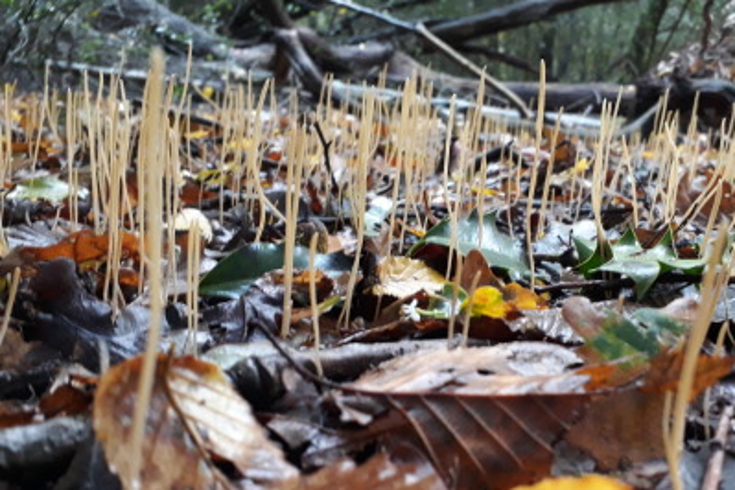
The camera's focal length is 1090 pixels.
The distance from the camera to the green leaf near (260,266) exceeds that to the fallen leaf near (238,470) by 0.11 m.
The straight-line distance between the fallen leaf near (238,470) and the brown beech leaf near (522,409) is 0.05 m.
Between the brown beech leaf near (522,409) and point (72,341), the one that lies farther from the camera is point (72,341).
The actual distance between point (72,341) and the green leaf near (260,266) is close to 0.07 m.
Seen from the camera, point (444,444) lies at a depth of 0.19 m.
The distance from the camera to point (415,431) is 0.20 m.
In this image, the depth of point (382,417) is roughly 0.20 m.
